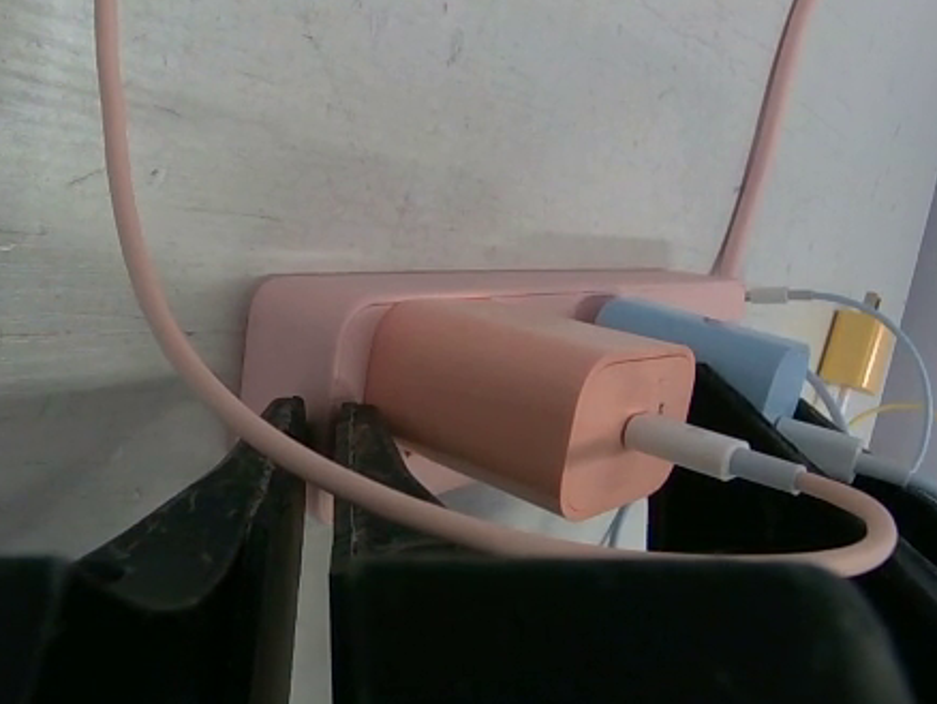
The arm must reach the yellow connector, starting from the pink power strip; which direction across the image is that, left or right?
right
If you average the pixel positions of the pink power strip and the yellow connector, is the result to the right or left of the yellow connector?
left
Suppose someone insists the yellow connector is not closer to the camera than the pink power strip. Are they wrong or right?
right
